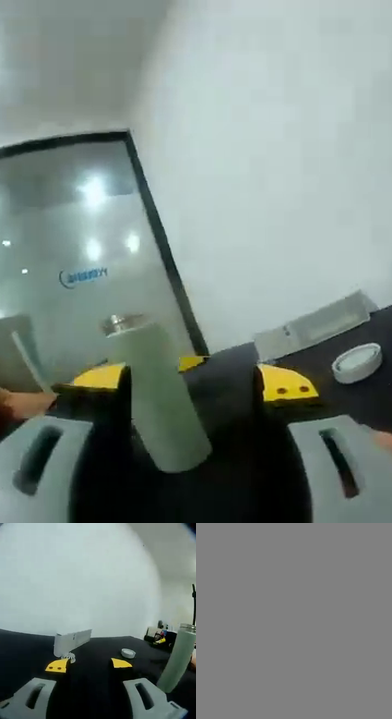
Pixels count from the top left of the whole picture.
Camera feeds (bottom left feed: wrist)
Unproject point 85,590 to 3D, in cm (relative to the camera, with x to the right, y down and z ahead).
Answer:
(-6.5, -16.5, 43.8)

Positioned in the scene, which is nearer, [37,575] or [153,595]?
[37,575]

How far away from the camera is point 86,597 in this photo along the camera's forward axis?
0.451 meters

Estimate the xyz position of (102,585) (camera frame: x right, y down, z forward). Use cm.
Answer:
(3.2, -22.3, 50.8)

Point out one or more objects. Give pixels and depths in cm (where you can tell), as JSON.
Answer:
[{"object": "round white lid", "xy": [128, 653], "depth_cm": 30.4}, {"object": "black table", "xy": [3, 649]}, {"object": "long white box", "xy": [72, 641], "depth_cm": 26.4}]

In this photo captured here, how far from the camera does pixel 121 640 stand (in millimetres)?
582

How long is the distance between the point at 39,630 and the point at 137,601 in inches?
34.17

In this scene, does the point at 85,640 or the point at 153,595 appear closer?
the point at 85,640

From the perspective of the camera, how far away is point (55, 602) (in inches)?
13.88

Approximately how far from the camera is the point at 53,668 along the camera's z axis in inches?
2.92

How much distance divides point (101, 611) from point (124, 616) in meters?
0.260

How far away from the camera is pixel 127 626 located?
0.766 metres

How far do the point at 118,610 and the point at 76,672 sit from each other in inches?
21.90

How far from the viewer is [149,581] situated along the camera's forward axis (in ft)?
3.335

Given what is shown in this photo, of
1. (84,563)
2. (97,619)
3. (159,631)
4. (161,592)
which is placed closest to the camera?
(84,563)

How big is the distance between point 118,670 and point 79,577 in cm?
44.4

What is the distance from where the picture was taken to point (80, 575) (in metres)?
0.403

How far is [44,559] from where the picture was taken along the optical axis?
0.868 feet
